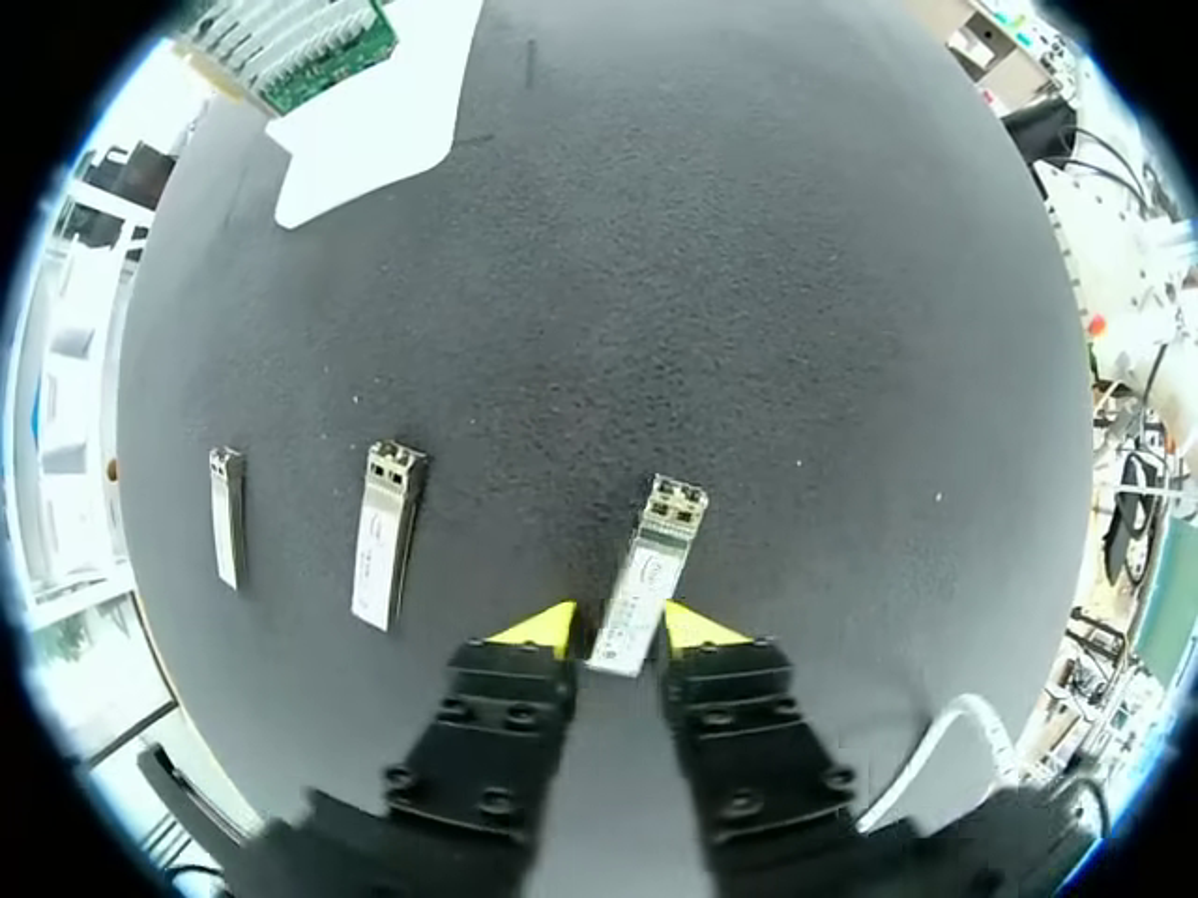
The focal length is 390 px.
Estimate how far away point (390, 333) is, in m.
0.099
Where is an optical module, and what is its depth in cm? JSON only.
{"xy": [644, 558], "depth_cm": 9.5}
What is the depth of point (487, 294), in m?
0.099
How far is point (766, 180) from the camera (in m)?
0.097
